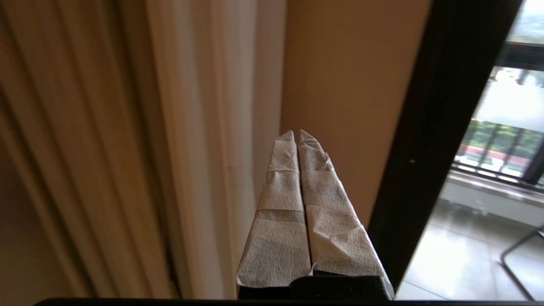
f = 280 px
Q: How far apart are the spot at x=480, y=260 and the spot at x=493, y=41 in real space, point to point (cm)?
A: 158.9cm
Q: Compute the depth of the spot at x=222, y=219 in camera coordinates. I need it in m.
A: 0.483m
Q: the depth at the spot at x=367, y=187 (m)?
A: 0.476m
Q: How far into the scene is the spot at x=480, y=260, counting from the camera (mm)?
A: 1566mm
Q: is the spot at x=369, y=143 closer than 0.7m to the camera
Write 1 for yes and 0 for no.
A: 1
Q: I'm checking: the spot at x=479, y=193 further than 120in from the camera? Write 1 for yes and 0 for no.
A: 0
